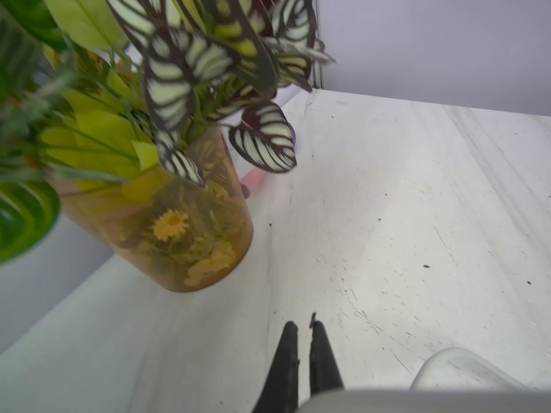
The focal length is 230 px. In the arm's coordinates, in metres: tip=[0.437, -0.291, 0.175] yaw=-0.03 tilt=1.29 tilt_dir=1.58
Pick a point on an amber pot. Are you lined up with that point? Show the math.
Amber pot: at (181, 228)
Spot straight below the gripper: (331, 403)
Error right in the picture ≈ -0.123 m
Error up in the picture ≈ 0.107 m
Picture right, in the arm's axes = (cos(yaw), sin(yaw)) = (cos(-0.03), sin(-0.03)) = (1.000, -0.030)
Picture up, in the arm's axes = (-sin(yaw), cos(yaw)) = (0.030, 1.000)
Move = error right * picture right + error up * picture up = -0.123 * (1.000, -0.030) + 0.107 * (0.030, 1.000) = (-0.120, 0.111) m
Target = tip + move = (0.437, -0.291) + (-0.120, 0.111) = (0.317, -0.180) m
Length of the move = sqrt((-0.120)^2 + 0.111^2) = 0.163 m
Lined up (within 0.02 m)? 0.163 >= 0.02, so no
